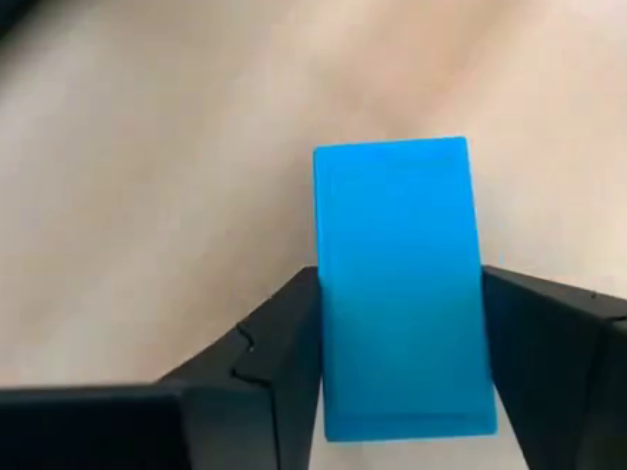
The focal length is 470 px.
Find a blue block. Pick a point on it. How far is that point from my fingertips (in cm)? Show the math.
Where the fingertips would meet: at (405, 292), depth ~ 10.9 cm
Blue block: at (403, 285), depth ~ 9.8 cm
Ahead = object depth - fingertip depth = 9.8 - 10.9 = -1.1 cm
Right of the fingertips ~ -0.2 cm
Down from the fingertips ~ -0.3 cm
Straight-line distance = sqrt(ahead**2 + right**2 + down**2) = sqrt((-1.1)**2 + (-0.2)**2 + (-0.3)**2) = 1.2 cm
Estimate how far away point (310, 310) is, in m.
0.082
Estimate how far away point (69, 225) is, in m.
0.114
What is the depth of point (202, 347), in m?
0.115
